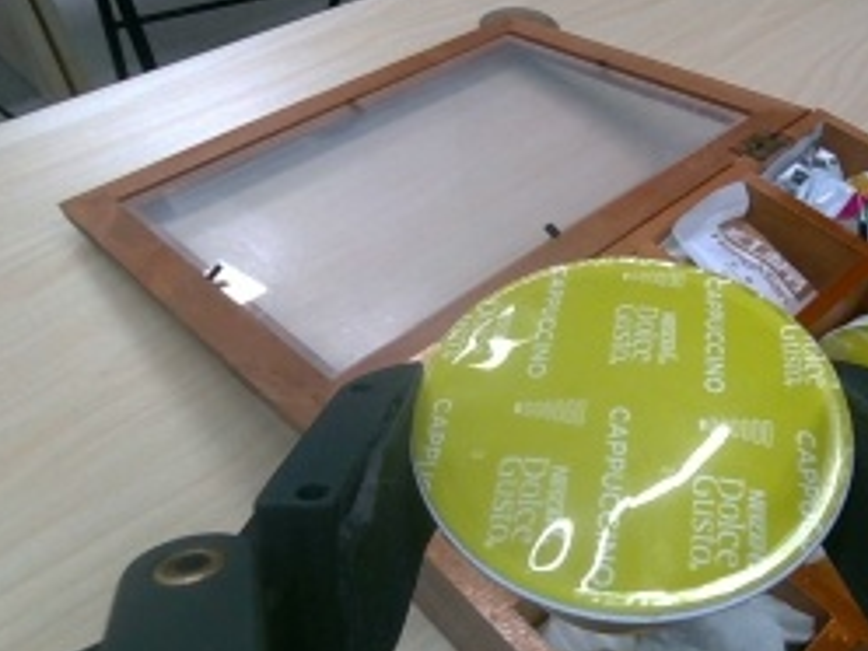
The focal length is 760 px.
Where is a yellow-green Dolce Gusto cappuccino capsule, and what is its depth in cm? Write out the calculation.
Pixel: (635, 435)
Edges: (414, 441), (848, 441)
Span in the image = 848 − 414 = 434 px
Actual span ≈ 5.1 cm
Depth = focal length × actual span / span in the image = 760 × 5.1 / 434 = 8.9 cm
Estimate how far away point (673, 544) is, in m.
0.08
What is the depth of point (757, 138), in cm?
31.9
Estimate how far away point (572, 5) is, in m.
0.48
